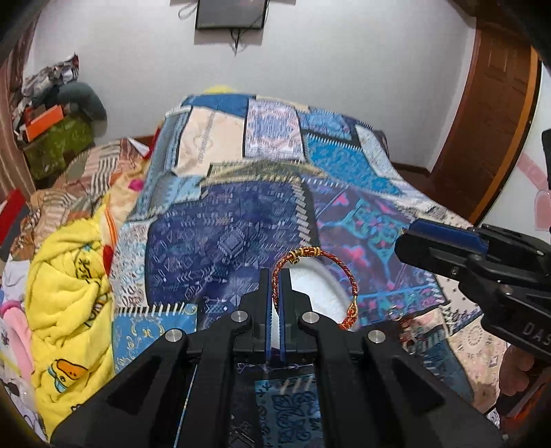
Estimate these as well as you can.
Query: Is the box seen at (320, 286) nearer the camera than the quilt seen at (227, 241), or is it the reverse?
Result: The box
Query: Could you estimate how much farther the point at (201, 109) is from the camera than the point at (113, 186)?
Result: 13.3 centimetres
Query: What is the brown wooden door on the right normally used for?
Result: Closing off a room or space
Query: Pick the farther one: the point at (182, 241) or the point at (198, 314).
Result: The point at (182, 241)
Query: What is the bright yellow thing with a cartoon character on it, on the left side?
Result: A yellow cloth or blanket
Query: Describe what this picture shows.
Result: A black gripper holds a beaded loop over a bed covered with a patchwork-patterned spread, with piles of fabric to the left and a wooden door to the right.
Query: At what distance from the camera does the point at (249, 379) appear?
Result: 14.3 centimetres
